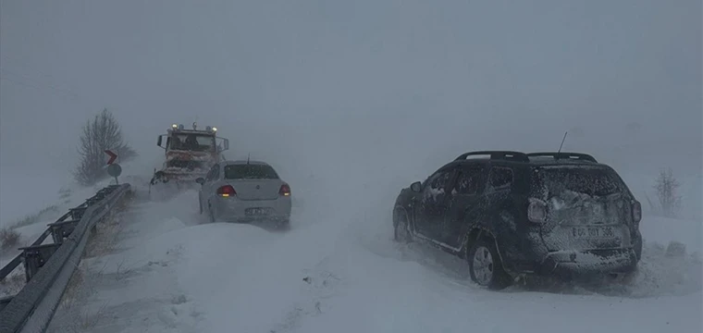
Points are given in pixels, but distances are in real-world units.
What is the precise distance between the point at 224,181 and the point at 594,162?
286 inches

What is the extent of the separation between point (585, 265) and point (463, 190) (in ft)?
6.48

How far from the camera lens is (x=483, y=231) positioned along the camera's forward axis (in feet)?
20.5

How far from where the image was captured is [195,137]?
1880cm

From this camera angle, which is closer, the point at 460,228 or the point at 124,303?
the point at 124,303

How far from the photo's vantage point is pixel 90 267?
6512 millimetres

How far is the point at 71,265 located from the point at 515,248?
4.69 metres

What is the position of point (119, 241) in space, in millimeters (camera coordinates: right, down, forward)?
(-3986, 1297, 8555)

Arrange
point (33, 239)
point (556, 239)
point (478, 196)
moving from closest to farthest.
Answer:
point (556, 239)
point (478, 196)
point (33, 239)

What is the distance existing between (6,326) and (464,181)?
18.8ft

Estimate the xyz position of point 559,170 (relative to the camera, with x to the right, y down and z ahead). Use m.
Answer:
(2.46, 0.05, 5.88)

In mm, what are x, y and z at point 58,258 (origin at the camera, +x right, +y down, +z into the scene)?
(-2599, 817, 4414)

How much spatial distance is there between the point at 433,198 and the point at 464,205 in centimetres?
114

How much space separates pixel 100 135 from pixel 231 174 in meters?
23.0

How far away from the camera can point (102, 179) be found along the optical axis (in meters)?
29.8

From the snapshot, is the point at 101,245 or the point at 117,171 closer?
the point at 101,245

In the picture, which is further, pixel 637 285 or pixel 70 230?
pixel 70 230

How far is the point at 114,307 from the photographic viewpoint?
15.9ft

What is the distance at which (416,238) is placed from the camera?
27.3 ft

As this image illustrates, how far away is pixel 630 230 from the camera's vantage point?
5844 millimetres

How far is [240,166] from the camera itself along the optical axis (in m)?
11.5

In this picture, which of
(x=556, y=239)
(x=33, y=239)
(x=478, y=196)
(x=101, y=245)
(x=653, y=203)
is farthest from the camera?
(x=653, y=203)

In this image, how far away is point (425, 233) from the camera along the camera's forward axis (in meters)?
7.95
